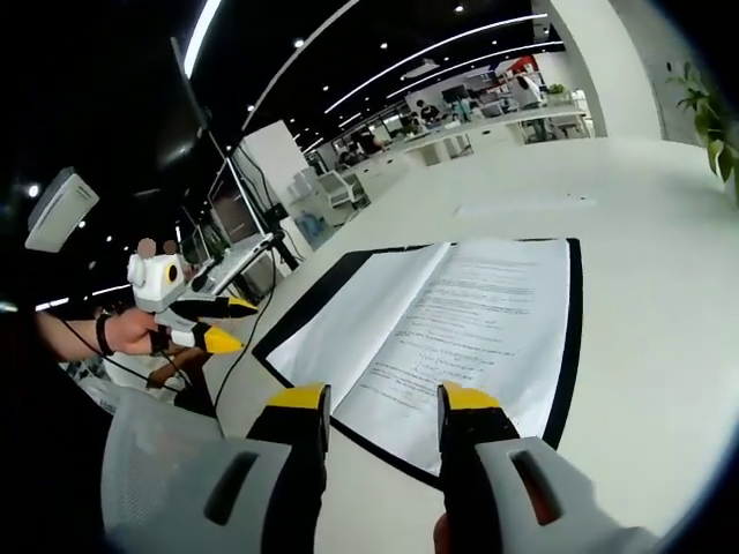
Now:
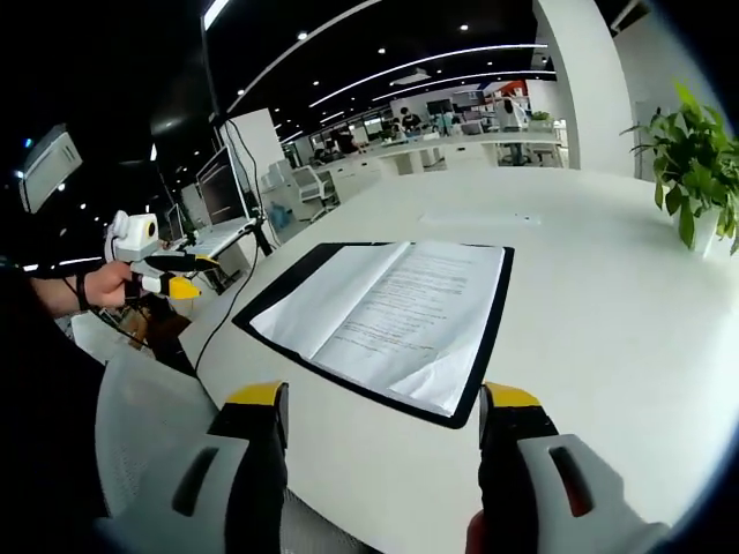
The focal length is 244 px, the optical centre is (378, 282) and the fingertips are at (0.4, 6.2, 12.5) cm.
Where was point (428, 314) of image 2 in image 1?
[485, 349]
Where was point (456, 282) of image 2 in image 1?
[518, 295]
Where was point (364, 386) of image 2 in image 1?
[401, 458]
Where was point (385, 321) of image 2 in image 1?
[425, 362]
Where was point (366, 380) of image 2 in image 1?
[403, 452]
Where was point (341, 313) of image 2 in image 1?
[370, 347]
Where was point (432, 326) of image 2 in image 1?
[491, 367]
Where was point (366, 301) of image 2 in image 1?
[400, 332]
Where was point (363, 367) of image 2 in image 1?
[397, 433]
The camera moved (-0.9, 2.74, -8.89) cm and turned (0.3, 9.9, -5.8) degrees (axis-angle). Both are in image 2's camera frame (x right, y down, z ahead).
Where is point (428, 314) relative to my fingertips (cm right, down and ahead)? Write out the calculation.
Match in image 1: (485, 349)
Lens distortion: too large to triangulate
Depth by eye ≈ 30.2 cm
Right of the camera ≈ 6.3 cm
Down from the camera ≈ 4.1 cm
From the fingertips = (right, down, depth) − fingertips = (6.3, 4.1, 30.2) − (0.4, 6.2, 12.5) = (5.9, -2.1, 17.7) cm
Between the fingers? no
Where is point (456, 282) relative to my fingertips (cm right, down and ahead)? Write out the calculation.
Match in image 1: (518, 295)
Lens distortion: too large to triangulate
Depth by eye ≈ 34.0 cm
Right of the camera ≈ 11.2 cm
Down from the camera ≈ 0.0 cm
From the fingertips = (right, down, depth) − fingertips = (11.2, 0.0, 34.0) − (0.4, 6.2, 12.5) = (10.8, -6.2, 21.5) cm
Between the fingers? no
